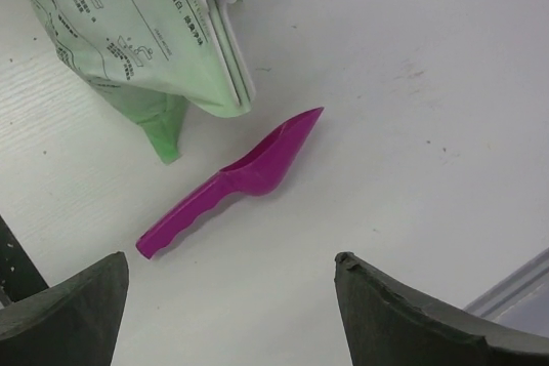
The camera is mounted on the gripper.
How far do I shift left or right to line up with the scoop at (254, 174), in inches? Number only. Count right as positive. +0.8
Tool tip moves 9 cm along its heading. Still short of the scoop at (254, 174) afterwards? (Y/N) Y.
